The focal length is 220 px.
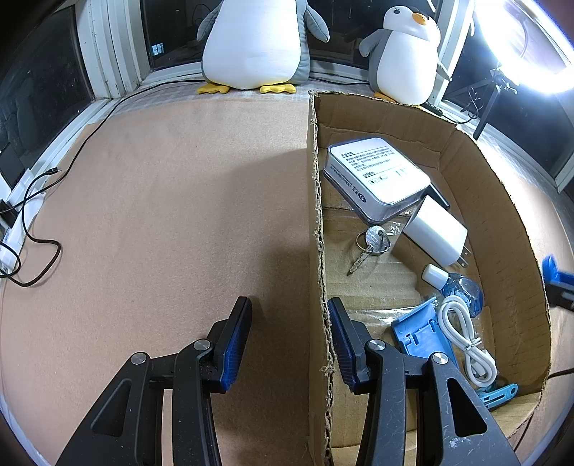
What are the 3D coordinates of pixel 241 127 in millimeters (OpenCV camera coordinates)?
(-53, -132, 221)

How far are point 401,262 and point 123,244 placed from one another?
215 millimetres

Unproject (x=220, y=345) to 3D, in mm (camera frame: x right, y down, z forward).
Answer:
(-28, 41, 80)

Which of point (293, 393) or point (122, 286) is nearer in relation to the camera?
point (293, 393)

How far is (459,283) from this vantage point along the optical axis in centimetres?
12.2

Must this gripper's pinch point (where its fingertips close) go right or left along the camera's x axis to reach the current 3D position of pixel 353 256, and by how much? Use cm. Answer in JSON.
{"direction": "right", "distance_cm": 4.4}

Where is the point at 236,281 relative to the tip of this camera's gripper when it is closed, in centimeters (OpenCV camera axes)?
(-3.3, -1.1, 0.6)

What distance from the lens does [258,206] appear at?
0.165 metres

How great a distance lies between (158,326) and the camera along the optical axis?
11.7cm

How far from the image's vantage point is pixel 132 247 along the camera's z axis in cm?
14.2

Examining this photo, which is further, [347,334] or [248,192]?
[248,192]

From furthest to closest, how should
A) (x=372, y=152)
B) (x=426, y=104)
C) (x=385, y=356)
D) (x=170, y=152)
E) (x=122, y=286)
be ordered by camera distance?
(x=426, y=104)
(x=170, y=152)
(x=372, y=152)
(x=122, y=286)
(x=385, y=356)

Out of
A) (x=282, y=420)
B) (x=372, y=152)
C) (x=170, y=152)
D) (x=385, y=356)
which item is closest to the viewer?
(x=385, y=356)

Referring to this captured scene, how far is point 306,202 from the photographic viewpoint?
0.170 metres

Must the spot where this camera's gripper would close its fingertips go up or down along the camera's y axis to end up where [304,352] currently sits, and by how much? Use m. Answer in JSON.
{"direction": "down", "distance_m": 0.028}

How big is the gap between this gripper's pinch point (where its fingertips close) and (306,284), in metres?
0.017

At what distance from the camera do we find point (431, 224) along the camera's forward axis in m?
0.133

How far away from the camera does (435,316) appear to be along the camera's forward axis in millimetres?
117

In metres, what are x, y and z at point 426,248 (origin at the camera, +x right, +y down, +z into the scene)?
(0.103, 0.004, 0.143)

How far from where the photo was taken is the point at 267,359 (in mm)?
114

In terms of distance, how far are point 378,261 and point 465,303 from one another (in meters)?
0.072

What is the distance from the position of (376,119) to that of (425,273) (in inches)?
5.65

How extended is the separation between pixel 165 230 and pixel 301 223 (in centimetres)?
10.4

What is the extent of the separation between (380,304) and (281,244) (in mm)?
78

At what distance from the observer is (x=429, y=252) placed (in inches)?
5.58

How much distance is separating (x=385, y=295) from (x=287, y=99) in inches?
11.31
